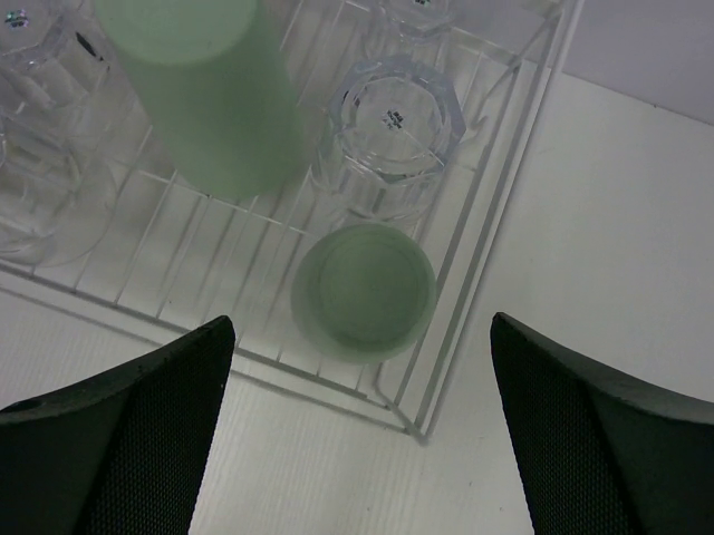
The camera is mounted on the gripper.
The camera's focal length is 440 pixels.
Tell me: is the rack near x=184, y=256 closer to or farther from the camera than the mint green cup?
Farther
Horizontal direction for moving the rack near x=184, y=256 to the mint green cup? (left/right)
Right
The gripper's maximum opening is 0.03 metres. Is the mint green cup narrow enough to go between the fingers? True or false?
False
